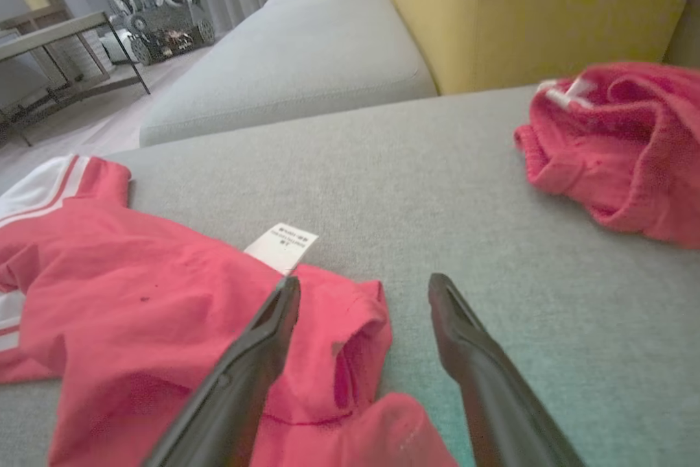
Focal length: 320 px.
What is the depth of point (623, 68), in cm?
17.1
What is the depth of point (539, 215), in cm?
18.9
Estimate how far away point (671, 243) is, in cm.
16.3
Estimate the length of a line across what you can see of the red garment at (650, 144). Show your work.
Real size ≈ 8.5 cm
Opposite edges: (640, 231), (661, 65)
Size in pixels = √((661 - 640)² + (231 - 65)²) = 167 px
